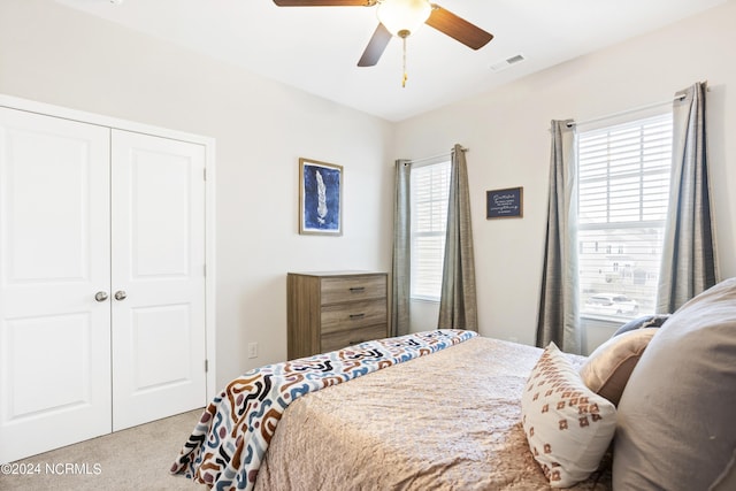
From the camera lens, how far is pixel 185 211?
274cm

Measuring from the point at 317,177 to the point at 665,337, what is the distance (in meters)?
3.02

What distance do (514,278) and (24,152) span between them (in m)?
3.51

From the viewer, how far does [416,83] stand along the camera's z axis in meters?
3.26

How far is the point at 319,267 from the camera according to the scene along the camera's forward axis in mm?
3586

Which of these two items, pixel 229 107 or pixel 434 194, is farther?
pixel 434 194

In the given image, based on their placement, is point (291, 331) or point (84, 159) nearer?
point (84, 159)

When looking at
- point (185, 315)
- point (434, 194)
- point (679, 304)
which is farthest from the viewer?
point (434, 194)

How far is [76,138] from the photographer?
2293 millimetres

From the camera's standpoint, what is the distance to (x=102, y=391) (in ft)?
7.83

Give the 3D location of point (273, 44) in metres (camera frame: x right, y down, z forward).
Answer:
(-0.68, -1.44, 2.67)

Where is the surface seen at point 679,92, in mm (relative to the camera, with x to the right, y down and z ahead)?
(1974, -971, 2367)

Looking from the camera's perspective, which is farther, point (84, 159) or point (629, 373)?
point (84, 159)

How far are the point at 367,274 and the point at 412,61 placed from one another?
5.77 feet

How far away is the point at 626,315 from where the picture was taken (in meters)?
2.62

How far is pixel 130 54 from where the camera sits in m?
2.51

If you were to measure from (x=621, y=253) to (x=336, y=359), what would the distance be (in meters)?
2.21

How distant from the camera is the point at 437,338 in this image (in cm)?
214

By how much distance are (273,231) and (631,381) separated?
9.16 ft

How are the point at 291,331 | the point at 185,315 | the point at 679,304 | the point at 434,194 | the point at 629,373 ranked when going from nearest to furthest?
the point at 629,373 < the point at 679,304 < the point at 185,315 < the point at 291,331 < the point at 434,194

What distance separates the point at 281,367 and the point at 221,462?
39 centimetres

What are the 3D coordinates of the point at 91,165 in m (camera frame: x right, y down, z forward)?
(-1.73, -0.50, 2.34)

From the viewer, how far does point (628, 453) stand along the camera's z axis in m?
0.82
